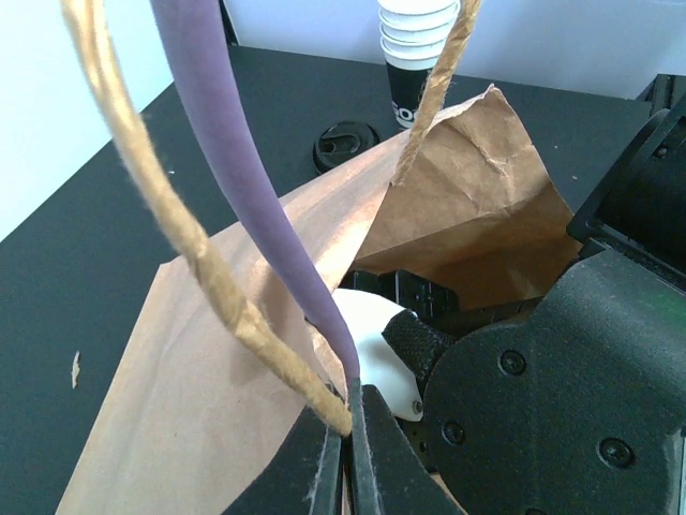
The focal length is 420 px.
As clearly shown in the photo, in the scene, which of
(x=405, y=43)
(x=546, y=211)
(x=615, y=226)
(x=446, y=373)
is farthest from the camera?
(x=405, y=43)

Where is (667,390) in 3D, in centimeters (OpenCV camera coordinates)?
(6.6, 2.6, 8.5)

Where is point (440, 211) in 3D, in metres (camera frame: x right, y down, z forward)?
(0.047, -0.024, 0.207)

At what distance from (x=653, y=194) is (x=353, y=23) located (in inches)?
26.35

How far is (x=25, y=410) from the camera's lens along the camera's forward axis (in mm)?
410

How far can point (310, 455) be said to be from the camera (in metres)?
0.060

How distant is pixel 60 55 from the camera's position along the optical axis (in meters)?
0.574

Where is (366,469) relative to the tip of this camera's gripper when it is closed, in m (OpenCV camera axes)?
(0.002, -0.004, -0.038)

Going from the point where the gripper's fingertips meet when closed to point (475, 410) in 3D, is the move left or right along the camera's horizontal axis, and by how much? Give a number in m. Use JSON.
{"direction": "right", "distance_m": 0.034}

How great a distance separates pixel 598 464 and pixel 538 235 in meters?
0.139

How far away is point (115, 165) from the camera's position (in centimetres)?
61.2

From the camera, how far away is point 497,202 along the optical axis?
0.197 meters

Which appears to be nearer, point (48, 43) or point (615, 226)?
point (615, 226)

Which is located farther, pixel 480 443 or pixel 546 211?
pixel 546 211

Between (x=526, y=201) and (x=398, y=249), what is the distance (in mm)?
68

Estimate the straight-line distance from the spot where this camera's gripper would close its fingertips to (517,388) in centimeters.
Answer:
4.2

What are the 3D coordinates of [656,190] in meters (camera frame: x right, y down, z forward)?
(0.102, -0.023, 0.135)

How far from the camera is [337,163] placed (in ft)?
1.593

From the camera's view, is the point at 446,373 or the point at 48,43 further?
the point at 48,43

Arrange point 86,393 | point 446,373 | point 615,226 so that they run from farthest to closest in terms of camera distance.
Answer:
1. point 86,393
2. point 615,226
3. point 446,373

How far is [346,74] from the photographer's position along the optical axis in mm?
658

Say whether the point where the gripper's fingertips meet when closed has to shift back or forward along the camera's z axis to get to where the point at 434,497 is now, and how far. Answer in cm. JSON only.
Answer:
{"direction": "back", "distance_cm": 4.5}

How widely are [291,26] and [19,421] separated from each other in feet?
2.306

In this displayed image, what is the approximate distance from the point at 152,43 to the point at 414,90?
18.55 inches

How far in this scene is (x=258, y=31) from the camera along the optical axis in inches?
30.96

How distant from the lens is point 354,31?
69.9 centimetres

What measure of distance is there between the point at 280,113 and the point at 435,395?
0.581 meters
